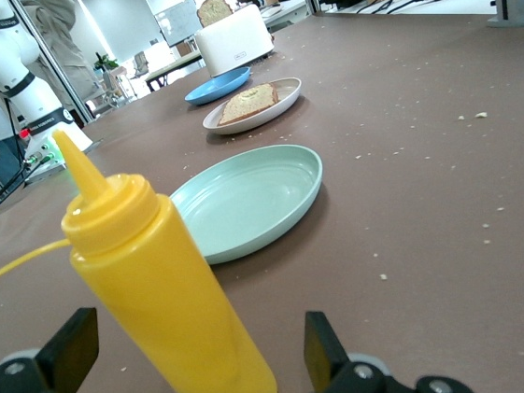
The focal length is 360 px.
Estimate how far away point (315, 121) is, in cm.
53.0
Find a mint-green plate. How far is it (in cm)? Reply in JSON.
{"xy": [243, 202], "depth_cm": 40.6}
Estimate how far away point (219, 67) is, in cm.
118.4
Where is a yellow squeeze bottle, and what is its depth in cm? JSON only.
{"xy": [135, 253], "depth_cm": 13.1}
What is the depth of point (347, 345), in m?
0.21
